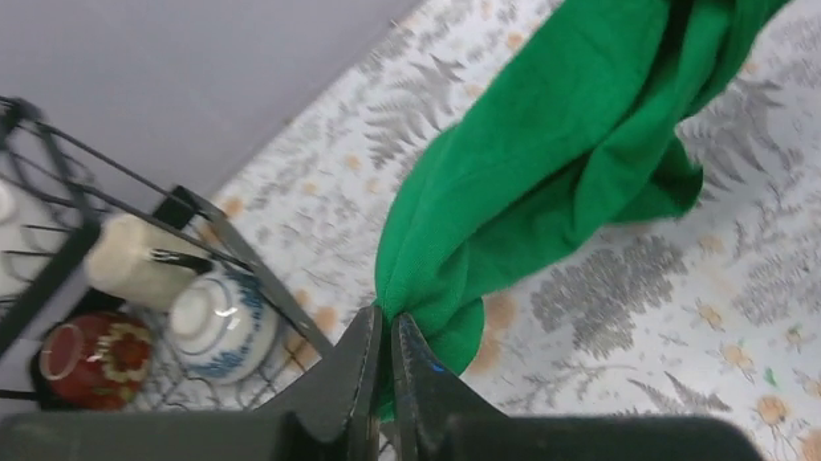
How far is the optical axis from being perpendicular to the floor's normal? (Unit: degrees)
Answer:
59°
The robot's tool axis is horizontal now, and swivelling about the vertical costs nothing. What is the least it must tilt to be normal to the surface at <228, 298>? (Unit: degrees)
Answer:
64°
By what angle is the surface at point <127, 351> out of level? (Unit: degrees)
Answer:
71°
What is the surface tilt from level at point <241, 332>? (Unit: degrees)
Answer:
45°
